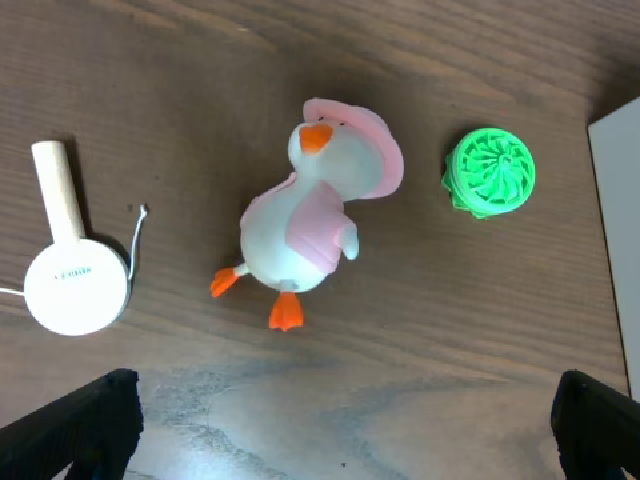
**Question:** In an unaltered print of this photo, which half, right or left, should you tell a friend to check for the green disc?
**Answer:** right

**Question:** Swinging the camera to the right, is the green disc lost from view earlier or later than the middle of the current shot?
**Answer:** later

